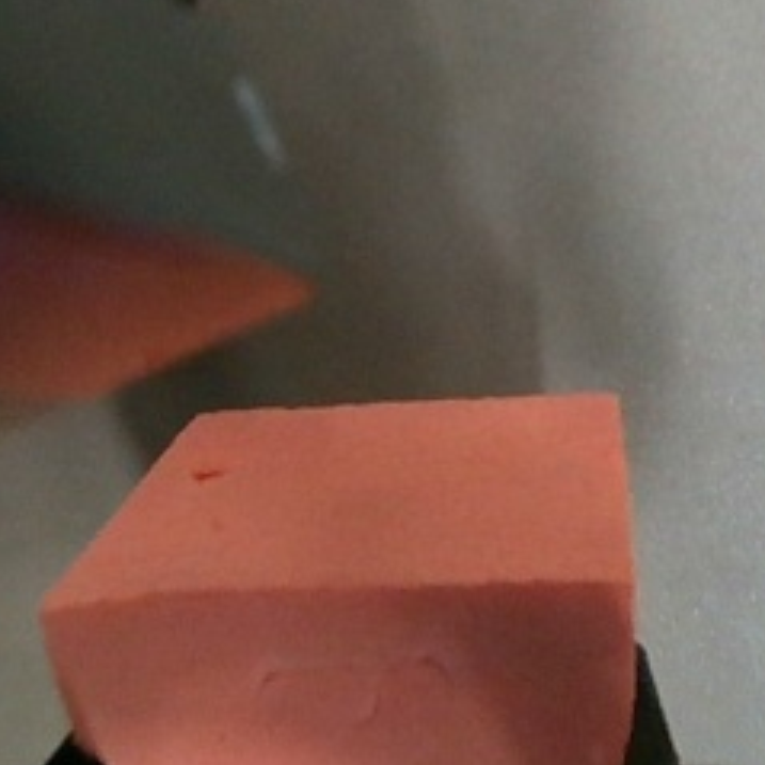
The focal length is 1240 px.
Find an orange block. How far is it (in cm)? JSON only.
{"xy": [344, 635], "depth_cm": 11.7}
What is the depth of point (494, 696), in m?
0.117
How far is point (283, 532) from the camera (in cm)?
12.9
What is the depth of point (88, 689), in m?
0.120
